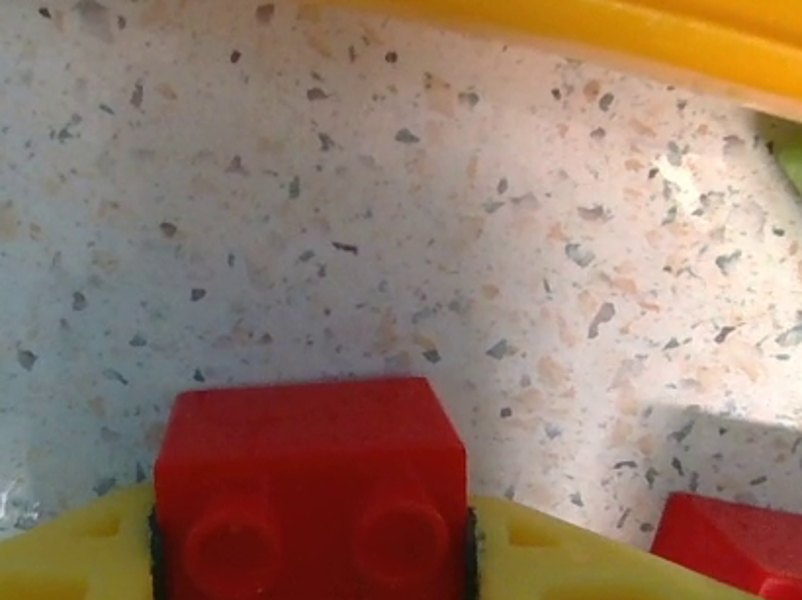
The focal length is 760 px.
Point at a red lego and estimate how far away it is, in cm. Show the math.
Location: (315, 511)
Edges: (166, 555), (467, 551)
Size in the image = √((467 - 166)² + (555 - 551)²) = 301 px
True size ≈ 3.1 cm
Depth = focal length × true size / size in the image = 760 × 3.1 / 301 = 7.8 cm
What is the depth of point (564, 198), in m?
0.094
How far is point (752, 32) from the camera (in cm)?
6.0
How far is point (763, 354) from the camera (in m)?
0.101
